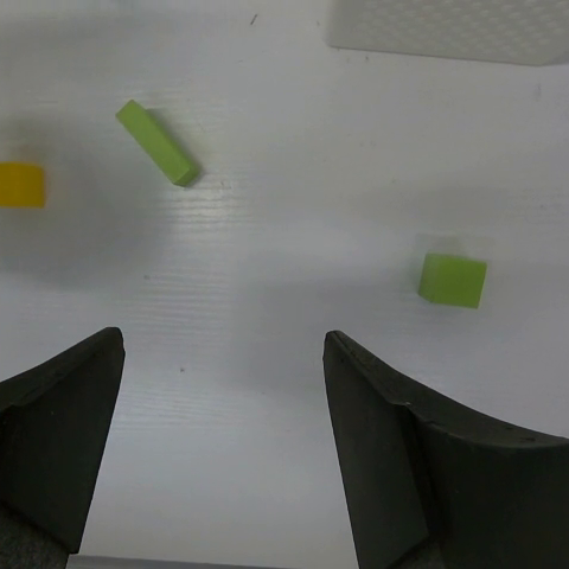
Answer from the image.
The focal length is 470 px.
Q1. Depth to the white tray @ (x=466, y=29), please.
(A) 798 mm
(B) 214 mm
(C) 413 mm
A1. B

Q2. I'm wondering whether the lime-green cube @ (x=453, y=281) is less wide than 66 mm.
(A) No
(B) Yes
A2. B

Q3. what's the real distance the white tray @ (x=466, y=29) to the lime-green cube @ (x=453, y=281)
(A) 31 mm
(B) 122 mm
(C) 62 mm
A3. B

